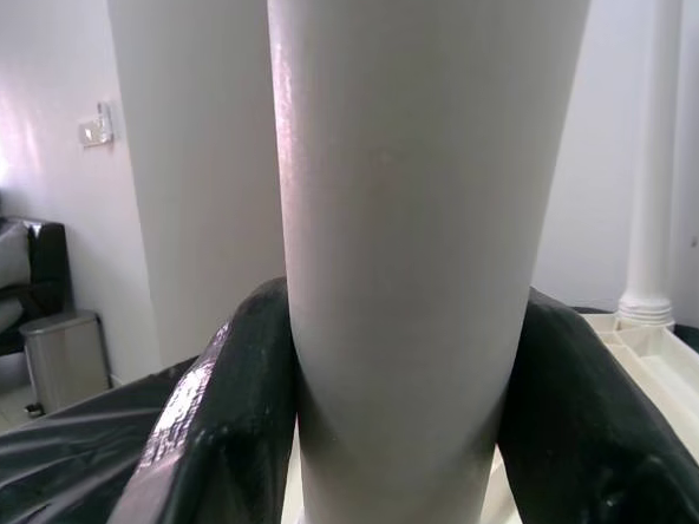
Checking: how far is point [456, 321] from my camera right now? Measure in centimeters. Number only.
5.9
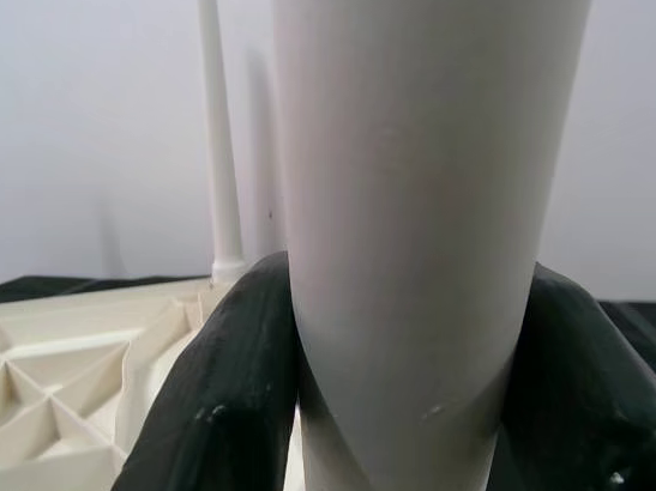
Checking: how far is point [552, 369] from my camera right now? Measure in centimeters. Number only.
6.3
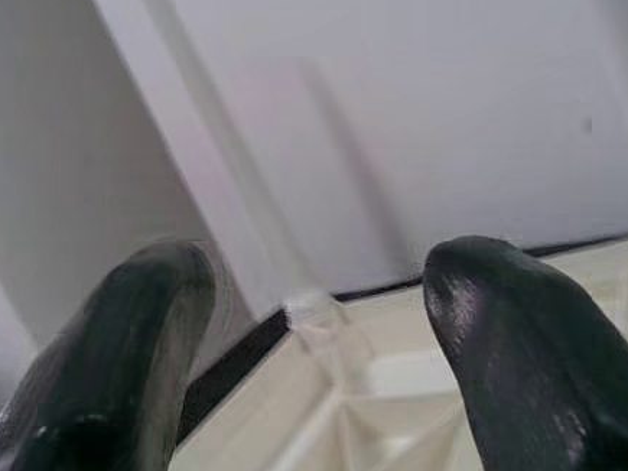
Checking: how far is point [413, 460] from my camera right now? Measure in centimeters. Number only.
31.3
